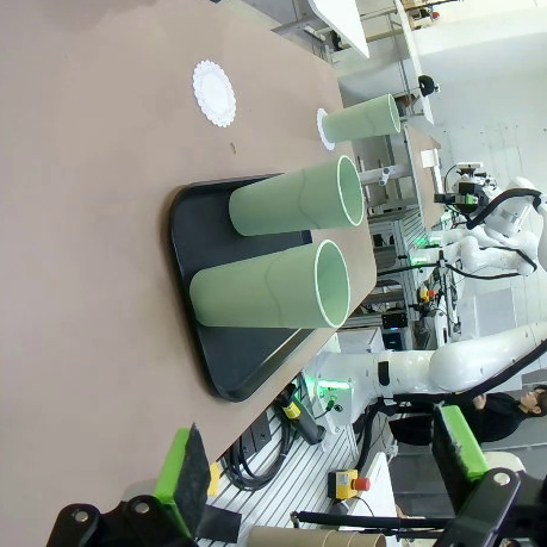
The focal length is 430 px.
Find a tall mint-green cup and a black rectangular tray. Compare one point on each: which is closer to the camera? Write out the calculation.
Tall mint-green cup: pixel (294, 287), depth: about 39.3 cm
Black rectangular tray: pixel (238, 356), depth: about 53.0 cm
Compare the depths: 39.3 < 53.0
Closer: tall mint-green cup
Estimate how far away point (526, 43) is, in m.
3.532
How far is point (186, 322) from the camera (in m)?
0.451
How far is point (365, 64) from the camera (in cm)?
358.9
